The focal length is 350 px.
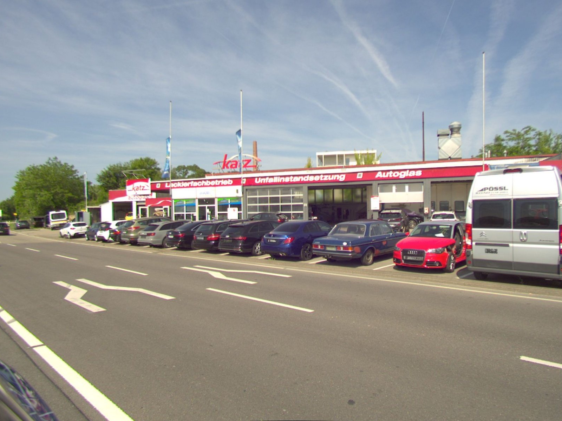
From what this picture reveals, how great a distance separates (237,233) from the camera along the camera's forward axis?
571 inches

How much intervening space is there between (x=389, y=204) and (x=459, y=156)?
10552mm

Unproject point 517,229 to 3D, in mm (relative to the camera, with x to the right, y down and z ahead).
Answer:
(5206, 413, 7491)

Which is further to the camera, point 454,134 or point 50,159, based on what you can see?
point 50,159

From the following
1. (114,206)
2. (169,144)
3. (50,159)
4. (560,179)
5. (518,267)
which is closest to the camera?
(560,179)

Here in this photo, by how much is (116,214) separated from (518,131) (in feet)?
179

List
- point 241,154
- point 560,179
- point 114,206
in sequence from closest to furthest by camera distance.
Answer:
point 560,179
point 241,154
point 114,206

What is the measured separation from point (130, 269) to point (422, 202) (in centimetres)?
2662

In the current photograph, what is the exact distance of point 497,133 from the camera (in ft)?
133

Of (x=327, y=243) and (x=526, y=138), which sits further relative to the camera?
(x=526, y=138)

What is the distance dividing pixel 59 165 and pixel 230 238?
218 ft

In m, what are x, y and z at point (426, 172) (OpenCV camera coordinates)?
(10.66, -2.73, 25.17)

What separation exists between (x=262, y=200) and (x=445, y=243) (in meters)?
25.7

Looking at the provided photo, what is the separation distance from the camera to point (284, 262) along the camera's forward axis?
11784 millimetres

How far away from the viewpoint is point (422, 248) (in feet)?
32.1

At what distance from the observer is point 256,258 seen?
13.1 m

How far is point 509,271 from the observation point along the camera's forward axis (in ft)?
25.0

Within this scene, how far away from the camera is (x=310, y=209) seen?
31.9 meters

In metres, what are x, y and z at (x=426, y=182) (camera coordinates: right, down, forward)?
(10.67, -2.00, 25.28)

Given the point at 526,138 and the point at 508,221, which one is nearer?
the point at 508,221

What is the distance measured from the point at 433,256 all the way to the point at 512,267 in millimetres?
2171

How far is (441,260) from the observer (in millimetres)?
9482

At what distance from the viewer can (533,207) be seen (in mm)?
7278
